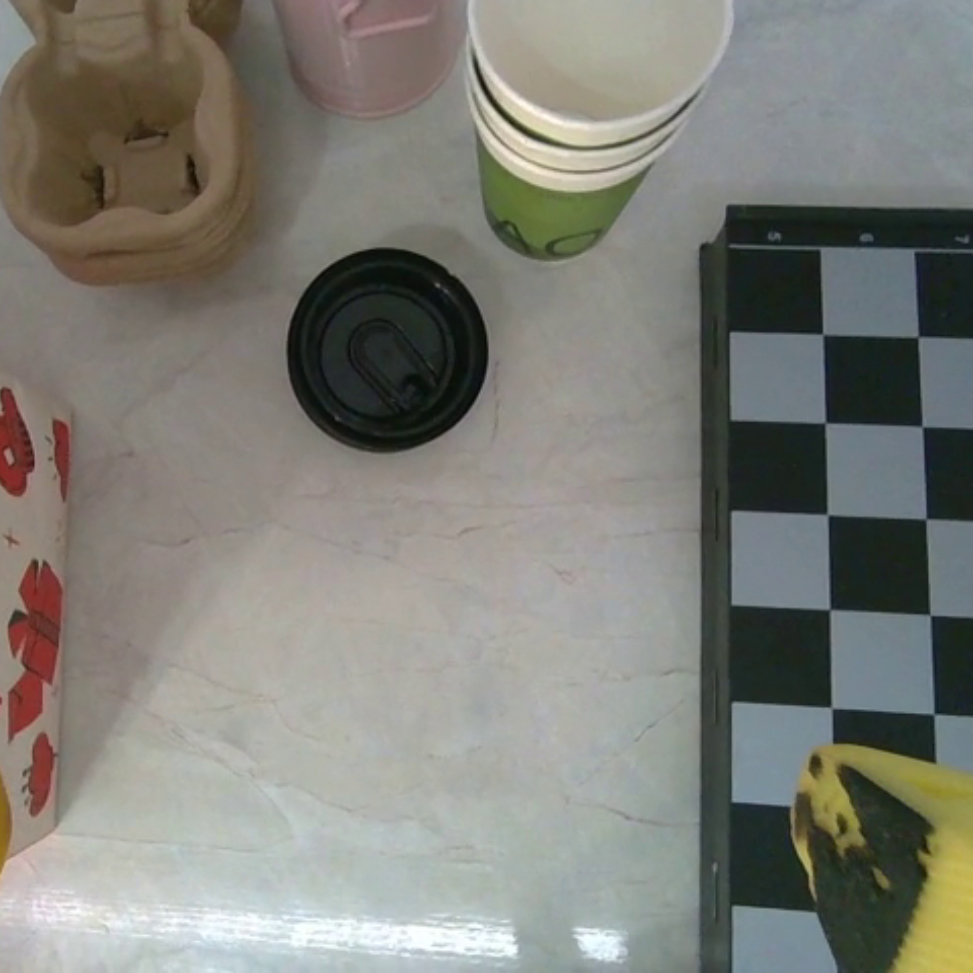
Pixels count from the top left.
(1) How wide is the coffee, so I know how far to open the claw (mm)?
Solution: 91 mm
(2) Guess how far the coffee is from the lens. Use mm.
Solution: 375 mm
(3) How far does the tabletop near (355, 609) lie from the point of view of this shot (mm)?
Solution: 385 mm
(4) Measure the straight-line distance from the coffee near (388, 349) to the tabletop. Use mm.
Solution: 125 mm
